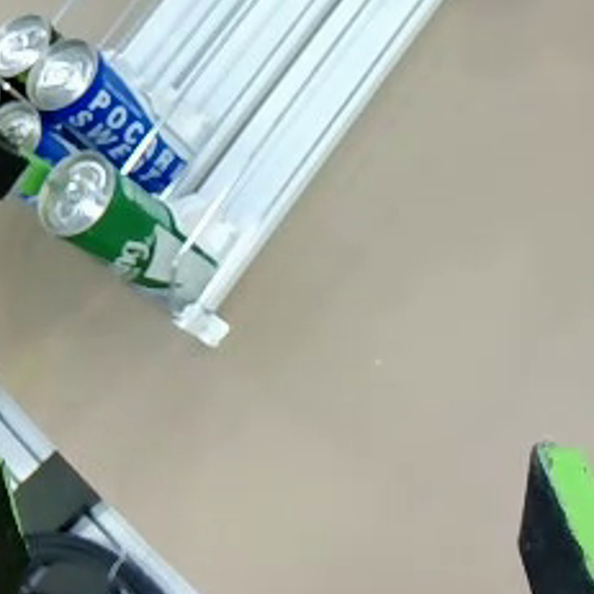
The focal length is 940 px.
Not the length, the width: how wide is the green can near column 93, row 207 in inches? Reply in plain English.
Around 1.8 inches, I'd say.
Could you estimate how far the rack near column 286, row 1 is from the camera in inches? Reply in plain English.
About 27.4 inches from the camera.
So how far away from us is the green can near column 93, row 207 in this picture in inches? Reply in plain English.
It's roughly 20.1 inches from the lens.
